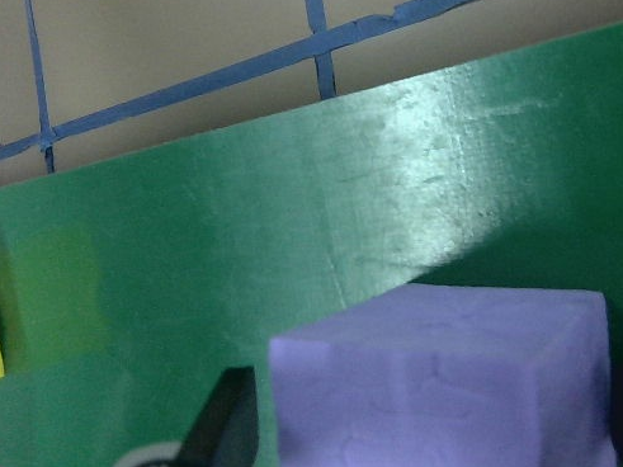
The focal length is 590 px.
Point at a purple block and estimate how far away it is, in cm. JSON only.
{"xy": [426, 376], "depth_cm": 11.7}
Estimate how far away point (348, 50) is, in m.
0.27
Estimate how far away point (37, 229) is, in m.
0.29
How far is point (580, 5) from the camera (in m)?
0.21
